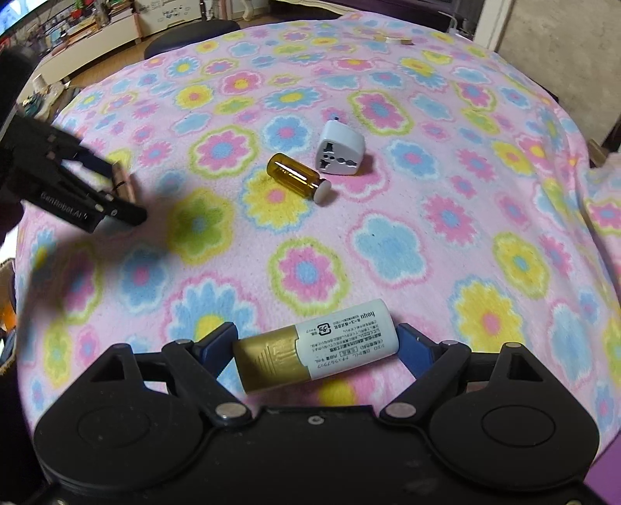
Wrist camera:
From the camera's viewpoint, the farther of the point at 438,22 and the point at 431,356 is the point at 438,22.
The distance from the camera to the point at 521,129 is 285 millimeters.
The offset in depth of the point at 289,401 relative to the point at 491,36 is -286 millimeters.
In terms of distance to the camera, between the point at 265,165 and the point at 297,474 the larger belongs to the point at 265,165.
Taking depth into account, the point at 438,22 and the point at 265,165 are 1070 millimeters apart.
